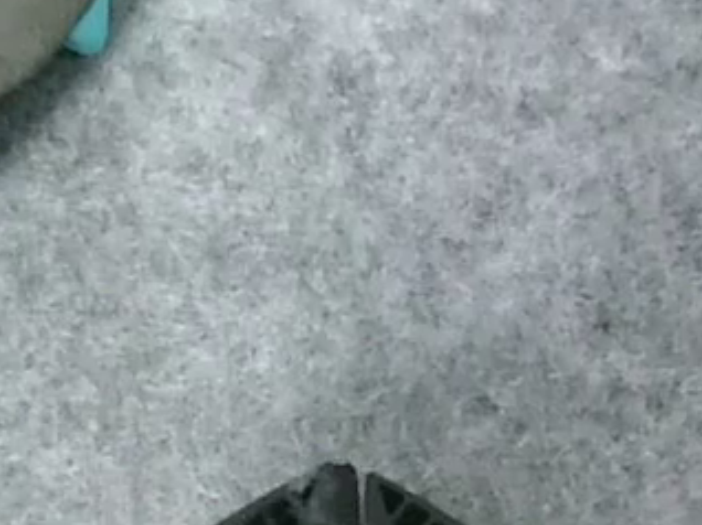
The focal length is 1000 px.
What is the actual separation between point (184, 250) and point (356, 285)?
29 mm

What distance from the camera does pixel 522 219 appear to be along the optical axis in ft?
0.534

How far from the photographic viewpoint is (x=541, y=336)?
0.525 ft

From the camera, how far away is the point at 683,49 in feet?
0.542

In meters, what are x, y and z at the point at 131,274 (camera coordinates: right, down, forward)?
(-0.036, 0.002, 0.164)

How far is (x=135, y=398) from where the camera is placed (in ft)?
0.529

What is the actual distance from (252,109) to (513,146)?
4.3 centimetres

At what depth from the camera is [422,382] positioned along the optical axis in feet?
0.526

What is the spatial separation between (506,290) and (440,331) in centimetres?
1.3

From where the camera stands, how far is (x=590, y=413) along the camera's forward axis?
0.517ft

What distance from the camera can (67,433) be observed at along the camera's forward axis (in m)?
0.161

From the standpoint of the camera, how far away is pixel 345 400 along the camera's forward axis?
0.160 meters

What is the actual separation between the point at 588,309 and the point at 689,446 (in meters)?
0.027

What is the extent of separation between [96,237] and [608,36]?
0.091 meters

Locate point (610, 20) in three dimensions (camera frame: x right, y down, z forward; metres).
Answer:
(0.043, -0.040, 0.167)

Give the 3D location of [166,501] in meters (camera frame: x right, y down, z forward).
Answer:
(-0.029, 0.038, 0.158)

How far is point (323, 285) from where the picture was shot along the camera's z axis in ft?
0.535
